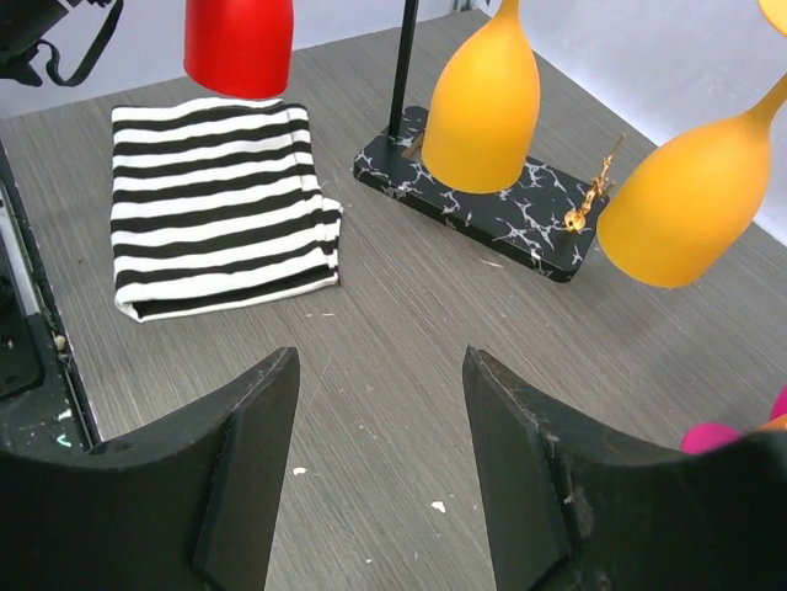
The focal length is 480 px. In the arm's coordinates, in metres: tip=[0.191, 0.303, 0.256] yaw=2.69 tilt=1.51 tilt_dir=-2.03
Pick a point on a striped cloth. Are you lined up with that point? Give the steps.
Striped cloth: at (223, 221)
Spot straight below the gripper: (348, 527)
Offset right in the image ≈ -0.137 m
Offset up in the image ≈ 0.269 m
Image right, in the arm's axes = (cos(yaw), sin(yaw)) = (cos(2.69), sin(2.69)) = (-0.900, 0.436)
Image up, in the arm's axes = (-sin(yaw), cos(yaw)) = (-0.436, -0.900)
Move = offset right × image right + offset up × image up = -0.137 × (-0.900, 0.436) + 0.269 × (-0.436, -0.900) = (0.006, -0.302) m
Goal = tip + move = (0.191, 0.303) + (0.006, -0.302) = (0.197, 0.001) m
Length of the move = √(0.006² + (-0.302)²) = 0.302 m
Lined up (within 0.02 m)? 0.302 ≥ 0.02, so no
